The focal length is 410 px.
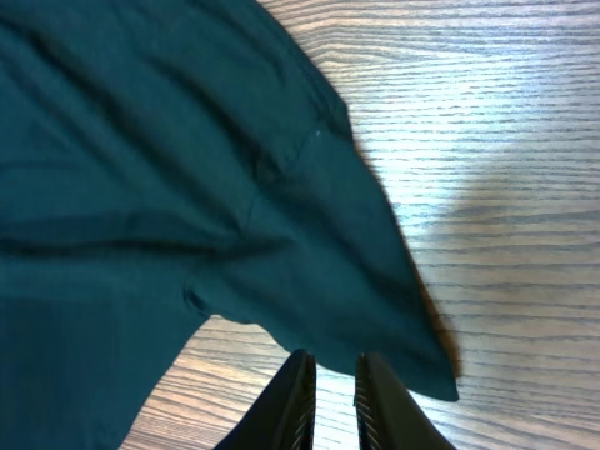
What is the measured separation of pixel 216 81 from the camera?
0.862 feet

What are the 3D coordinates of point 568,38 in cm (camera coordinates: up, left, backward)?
(9.3, -13.3, -18.9)

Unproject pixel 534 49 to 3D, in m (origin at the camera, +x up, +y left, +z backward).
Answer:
(0.089, -0.119, -0.195)

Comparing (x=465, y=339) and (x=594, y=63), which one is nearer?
(x=594, y=63)

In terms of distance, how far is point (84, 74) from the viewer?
295 mm

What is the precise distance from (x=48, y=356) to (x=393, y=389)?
362mm

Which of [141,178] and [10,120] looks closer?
[141,178]

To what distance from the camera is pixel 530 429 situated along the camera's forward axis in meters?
0.222

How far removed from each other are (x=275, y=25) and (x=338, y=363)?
0.207 metres

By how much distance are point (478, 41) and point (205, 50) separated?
165 millimetres

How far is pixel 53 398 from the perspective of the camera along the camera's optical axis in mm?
351

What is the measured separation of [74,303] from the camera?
12.92 inches

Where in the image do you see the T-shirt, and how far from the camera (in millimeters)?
[89,188], 307 millimeters

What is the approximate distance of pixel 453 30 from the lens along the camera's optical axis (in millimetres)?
208

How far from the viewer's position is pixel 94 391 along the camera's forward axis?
338mm

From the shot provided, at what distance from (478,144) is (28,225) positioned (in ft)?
1.098

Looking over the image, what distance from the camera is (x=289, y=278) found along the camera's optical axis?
0.827 ft

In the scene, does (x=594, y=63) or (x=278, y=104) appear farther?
(x=278, y=104)
